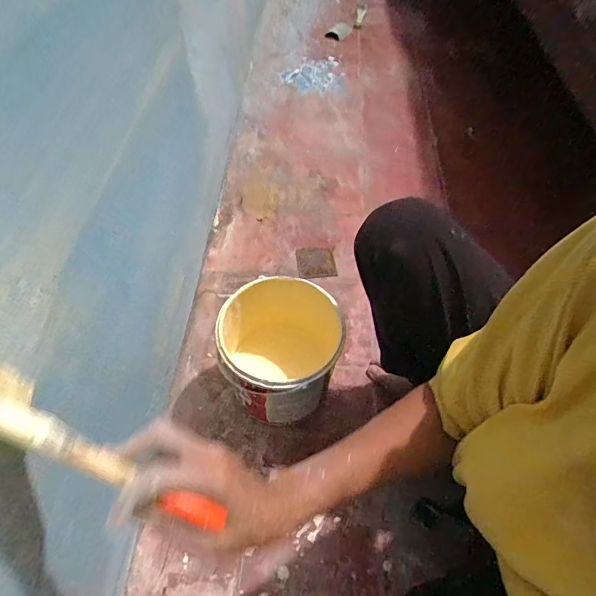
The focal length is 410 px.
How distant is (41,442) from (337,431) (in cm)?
49.5

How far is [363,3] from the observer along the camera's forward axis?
1.531 metres

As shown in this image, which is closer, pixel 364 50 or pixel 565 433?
pixel 565 433

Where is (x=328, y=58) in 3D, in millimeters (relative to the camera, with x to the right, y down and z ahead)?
(101, -790, 1354)

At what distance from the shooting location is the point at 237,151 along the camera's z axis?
3.566 feet

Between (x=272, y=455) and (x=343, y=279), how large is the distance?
0.376 meters

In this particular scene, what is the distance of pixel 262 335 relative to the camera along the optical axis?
706 mm

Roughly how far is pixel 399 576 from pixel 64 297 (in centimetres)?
56.5

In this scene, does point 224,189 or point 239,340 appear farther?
point 224,189

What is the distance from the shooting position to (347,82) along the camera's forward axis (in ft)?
4.150

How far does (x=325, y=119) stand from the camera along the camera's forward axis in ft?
3.837

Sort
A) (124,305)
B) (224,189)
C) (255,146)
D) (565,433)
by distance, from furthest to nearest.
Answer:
(255,146)
(224,189)
(124,305)
(565,433)

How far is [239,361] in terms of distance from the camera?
0.714 m

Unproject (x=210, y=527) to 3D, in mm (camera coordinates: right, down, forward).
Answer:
(-61, 159, 286)

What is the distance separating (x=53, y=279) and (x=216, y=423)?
15.54 inches

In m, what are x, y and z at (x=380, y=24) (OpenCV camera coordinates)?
(0.293, -0.974, 1.463)

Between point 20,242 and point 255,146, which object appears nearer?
point 20,242

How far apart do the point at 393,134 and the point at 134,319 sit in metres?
0.938

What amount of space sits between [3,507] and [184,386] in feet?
1.300

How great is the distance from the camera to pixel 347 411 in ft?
2.276

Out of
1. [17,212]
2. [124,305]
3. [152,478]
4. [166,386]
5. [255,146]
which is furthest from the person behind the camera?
[255,146]

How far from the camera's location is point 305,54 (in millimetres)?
1395

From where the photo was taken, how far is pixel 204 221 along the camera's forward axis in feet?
2.903
